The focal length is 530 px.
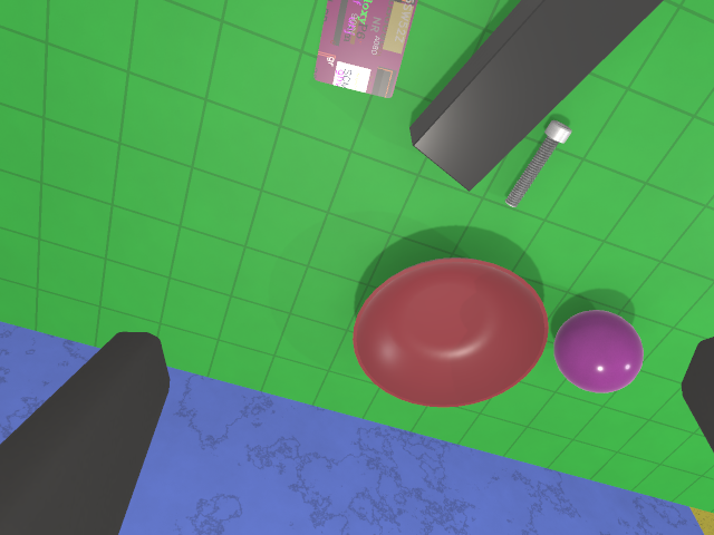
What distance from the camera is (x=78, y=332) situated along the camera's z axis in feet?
1.581

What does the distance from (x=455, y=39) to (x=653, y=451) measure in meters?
0.465

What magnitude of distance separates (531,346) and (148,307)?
0.328 meters

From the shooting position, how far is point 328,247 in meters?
0.426

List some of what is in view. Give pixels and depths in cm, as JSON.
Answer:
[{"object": "ball", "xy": [598, 351], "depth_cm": 40.3}, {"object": "card", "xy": [364, 44], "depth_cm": 34.1}, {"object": "block", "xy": [519, 80], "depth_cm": 31.6}, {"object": "bowl", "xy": [450, 332], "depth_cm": 46.5}, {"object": "bolt", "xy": [539, 161], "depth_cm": 37.1}]

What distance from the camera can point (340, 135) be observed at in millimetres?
375

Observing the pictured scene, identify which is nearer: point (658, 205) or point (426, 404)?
point (658, 205)

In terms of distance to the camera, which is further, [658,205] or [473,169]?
[658,205]

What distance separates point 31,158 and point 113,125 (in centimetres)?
7.2

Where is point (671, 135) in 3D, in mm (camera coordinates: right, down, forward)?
(218, -92, 369)

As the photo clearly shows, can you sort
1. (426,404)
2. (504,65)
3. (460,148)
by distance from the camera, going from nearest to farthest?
(504,65)
(460,148)
(426,404)

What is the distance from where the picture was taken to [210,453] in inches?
26.92

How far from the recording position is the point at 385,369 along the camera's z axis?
0.464 meters

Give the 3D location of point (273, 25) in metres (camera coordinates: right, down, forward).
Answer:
(-0.053, -0.154, 0.337)

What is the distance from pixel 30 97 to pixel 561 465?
585 millimetres

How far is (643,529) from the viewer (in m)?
0.839

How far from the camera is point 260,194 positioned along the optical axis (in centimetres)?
40.2

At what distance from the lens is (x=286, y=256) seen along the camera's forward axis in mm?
432
